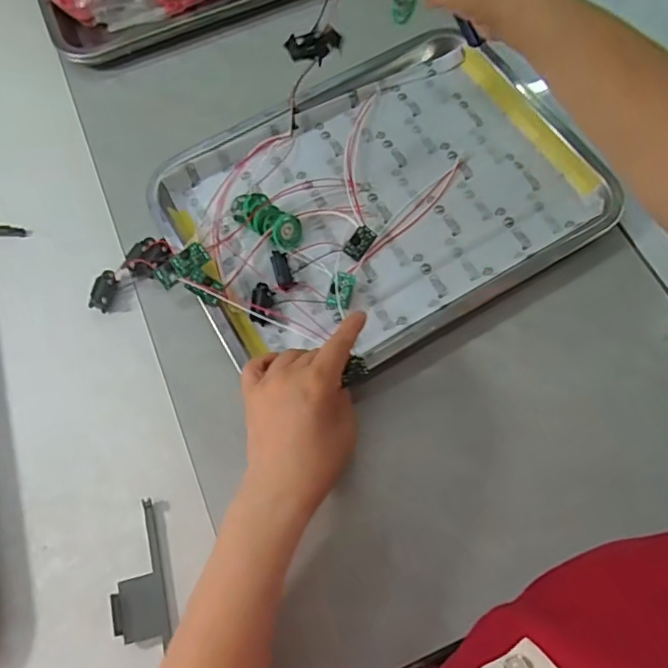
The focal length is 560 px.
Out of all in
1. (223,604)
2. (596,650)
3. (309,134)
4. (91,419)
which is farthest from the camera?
(309,134)

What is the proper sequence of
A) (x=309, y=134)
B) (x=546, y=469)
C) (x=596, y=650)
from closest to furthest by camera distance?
(x=596, y=650) → (x=546, y=469) → (x=309, y=134)

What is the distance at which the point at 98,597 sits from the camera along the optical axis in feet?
1.279

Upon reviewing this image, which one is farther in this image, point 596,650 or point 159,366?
point 159,366

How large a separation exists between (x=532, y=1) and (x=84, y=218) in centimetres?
40.4

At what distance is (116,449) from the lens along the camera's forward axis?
1.442ft

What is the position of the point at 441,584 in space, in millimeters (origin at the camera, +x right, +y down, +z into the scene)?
(73, 171, 385)

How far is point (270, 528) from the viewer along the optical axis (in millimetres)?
330

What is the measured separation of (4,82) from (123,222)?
0.752 ft

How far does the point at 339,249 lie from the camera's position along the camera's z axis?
0.483 metres

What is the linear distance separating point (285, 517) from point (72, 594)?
182 mm

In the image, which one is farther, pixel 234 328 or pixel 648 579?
pixel 234 328

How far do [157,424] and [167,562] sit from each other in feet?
0.336

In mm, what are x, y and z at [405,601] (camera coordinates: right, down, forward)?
(49, 183, 388)

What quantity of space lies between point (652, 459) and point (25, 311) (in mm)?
515

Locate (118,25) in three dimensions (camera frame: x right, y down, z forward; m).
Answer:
(-0.227, -0.325, 0.596)

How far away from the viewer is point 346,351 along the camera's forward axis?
0.388 meters

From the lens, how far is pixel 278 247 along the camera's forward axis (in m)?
0.476

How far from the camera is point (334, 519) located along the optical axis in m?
0.410

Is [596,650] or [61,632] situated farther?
[61,632]

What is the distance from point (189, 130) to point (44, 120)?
0.151 meters

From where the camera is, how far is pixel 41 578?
0.402 metres

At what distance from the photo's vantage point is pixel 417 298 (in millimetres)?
466
